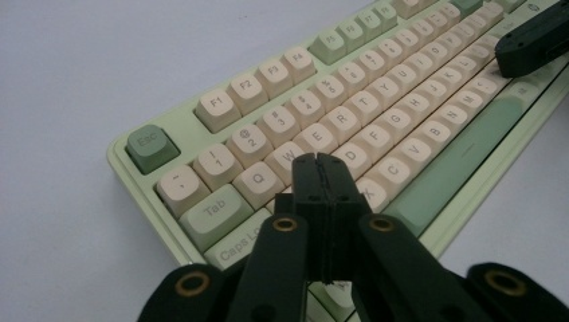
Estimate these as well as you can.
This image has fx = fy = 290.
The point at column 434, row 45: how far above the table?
3.1 cm
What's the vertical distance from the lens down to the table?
14.6 cm
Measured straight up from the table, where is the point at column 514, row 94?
2.8 cm
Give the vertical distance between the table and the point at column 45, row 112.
0.0 cm
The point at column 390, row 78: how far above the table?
2.9 cm
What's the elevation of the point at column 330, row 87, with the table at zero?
3.4 cm
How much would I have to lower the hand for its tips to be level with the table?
4.8 cm
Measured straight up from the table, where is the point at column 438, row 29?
3.1 cm
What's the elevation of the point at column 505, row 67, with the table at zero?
3.7 cm
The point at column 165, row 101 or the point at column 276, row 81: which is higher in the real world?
The point at column 276, row 81
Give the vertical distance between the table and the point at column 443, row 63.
2.6 cm
